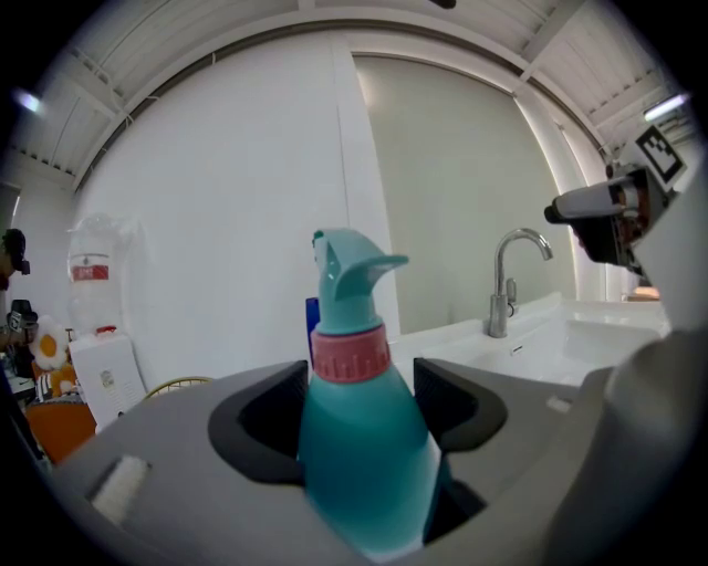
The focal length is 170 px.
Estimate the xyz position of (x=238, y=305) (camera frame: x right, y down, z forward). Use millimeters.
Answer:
(-298, 62, 367)

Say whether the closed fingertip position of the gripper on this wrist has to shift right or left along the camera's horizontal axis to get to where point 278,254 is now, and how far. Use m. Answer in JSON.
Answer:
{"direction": "left", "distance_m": 0.196}

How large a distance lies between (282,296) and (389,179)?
537 millimetres

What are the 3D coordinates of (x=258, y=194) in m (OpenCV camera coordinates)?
(-0.262, -0.233, 0.377)

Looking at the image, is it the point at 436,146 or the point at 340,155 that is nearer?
the point at 340,155

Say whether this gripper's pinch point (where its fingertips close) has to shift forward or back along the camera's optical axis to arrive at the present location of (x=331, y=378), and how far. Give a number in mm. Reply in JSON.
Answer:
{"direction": "back", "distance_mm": 47}

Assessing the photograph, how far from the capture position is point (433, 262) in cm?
55.3

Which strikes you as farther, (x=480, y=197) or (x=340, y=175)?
(x=480, y=197)

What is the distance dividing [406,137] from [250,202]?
0.672 meters

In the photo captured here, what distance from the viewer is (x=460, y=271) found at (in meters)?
0.567

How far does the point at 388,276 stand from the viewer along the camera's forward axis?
0.384 meters

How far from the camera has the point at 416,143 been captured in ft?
1.878

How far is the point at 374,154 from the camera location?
0.396 metres

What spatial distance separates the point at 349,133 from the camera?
39.5cm

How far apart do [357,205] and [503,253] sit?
0.382 meters

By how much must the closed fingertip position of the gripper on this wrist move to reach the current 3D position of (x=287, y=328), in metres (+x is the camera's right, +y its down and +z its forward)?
(-0.172, 0.060, 0.259)

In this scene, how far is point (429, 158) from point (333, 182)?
0.488 meters

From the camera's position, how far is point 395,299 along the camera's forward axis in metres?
0.384

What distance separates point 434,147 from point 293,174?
2.056 ft

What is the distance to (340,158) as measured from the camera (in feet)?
1.282

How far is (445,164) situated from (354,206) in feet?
1.770

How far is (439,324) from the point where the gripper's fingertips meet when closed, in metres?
0.522

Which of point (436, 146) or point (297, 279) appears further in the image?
point (436, 146)

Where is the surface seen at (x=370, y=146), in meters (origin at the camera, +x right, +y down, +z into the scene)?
(0.038, -0.382, 0.396)

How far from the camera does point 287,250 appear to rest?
0.375 meters
